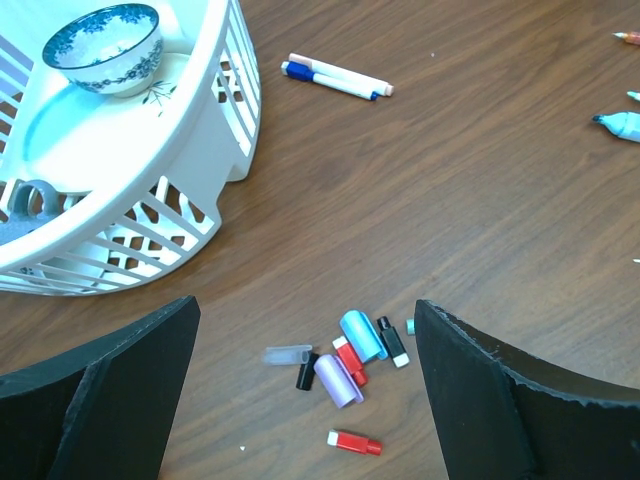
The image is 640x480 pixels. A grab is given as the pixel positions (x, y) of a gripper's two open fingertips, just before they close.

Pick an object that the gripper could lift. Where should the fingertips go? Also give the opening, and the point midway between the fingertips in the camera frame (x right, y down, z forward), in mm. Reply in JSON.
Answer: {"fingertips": [[351, 465], [359, 418]], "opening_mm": 33, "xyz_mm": [22, 152, 297]}

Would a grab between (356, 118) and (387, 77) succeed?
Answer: No

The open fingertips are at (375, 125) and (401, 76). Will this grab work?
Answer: No

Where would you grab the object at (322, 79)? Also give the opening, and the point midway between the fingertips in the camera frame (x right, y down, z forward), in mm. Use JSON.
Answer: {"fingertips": [[327, 97], [345, 65]], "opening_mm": 43, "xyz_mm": [11, -171, 410]}

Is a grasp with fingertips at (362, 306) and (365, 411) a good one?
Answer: Yes

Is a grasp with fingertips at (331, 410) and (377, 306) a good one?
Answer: Yes

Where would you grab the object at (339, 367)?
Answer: [[324, 331], [355, 420]]

